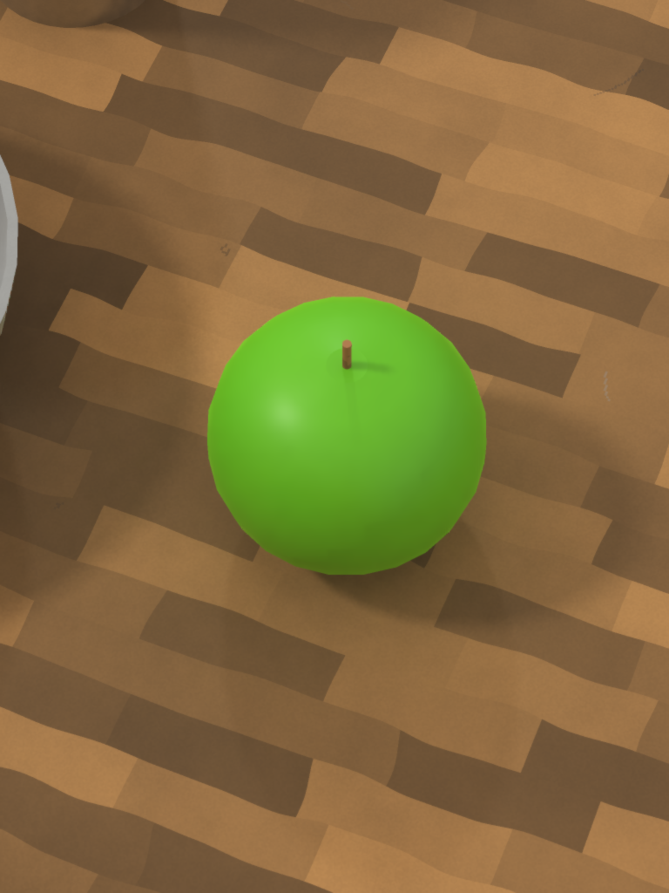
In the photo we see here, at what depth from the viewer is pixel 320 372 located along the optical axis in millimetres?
627

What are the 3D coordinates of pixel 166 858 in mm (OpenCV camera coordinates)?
(-45, 109, 632)

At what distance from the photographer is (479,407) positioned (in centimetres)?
64.7

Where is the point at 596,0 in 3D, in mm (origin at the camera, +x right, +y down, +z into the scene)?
(87, -148, 788)

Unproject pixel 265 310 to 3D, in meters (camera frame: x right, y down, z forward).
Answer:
(-0.021, -0.041, 0.724)

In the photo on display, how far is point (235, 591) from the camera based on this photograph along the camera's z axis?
2.211 ft

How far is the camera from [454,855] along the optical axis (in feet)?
2.075

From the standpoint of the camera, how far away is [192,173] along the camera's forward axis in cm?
75.2

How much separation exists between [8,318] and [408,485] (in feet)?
0.527

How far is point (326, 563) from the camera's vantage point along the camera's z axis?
0.642 meters

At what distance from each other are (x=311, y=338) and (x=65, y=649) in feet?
0.373

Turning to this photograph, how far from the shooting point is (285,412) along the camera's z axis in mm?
626

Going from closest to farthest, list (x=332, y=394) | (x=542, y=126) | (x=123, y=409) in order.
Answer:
1. (x=332, y=394)
2. (x=123, y=409)
3. (x=542, y=126)

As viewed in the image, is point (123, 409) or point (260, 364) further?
point (123, 409)

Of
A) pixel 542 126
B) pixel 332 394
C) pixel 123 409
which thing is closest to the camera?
pixel 332 394

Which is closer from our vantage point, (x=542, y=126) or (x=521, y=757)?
(x=521, y=757)

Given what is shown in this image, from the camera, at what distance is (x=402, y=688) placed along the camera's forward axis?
65.8cm

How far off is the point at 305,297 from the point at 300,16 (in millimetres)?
113

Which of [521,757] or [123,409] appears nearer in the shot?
[521,757]

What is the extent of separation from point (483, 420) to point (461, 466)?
0.020 metres

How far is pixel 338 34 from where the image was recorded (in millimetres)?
781

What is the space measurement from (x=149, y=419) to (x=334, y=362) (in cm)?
9.4

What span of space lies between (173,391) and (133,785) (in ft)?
0.414
